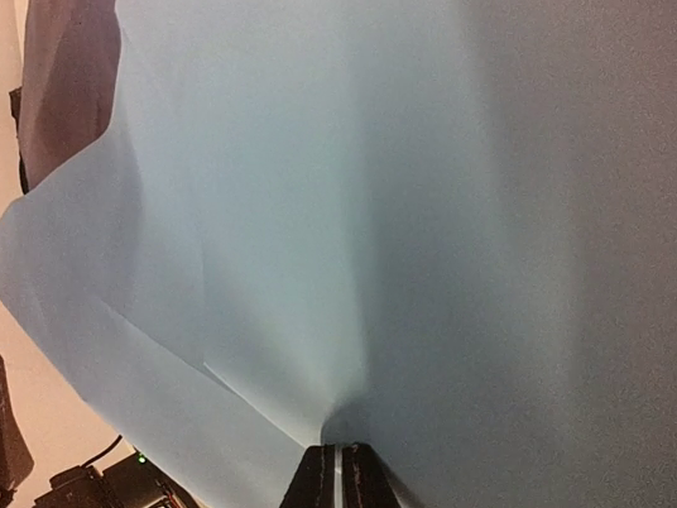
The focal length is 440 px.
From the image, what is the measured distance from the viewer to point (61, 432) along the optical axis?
51.0cm

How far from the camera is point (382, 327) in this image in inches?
3.26

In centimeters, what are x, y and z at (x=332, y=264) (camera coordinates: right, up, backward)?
(-0.1, -0.2, -8.7)

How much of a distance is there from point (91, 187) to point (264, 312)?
12.4 centimetres

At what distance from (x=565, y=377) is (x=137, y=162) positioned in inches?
5.67

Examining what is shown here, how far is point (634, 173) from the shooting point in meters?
0.05

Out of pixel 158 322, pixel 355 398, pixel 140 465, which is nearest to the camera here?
pixel 355 398

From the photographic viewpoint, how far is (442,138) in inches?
2.58

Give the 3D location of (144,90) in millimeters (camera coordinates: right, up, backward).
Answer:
(-62, 52, -124)

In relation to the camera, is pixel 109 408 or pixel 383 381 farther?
pixel 109 408

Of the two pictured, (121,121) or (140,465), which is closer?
(121,121)

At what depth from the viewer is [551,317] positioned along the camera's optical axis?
0.200 ft

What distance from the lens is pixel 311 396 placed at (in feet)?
0.34

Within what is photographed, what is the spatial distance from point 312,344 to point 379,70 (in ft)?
0.20

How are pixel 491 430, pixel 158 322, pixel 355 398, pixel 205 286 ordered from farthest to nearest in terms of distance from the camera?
pixel 158 322 → pixel 205 286 → pixel 355 398 → pixel 491 430

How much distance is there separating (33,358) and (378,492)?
57.6 centimetres

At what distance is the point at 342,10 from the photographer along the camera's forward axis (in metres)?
0.07

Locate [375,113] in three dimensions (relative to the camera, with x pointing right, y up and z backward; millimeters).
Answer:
(6, 24, -72)

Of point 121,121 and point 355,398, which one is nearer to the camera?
point 355,398

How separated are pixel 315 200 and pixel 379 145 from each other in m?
0.02

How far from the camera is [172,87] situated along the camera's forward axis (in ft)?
0.37

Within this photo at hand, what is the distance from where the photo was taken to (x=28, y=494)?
0.45m
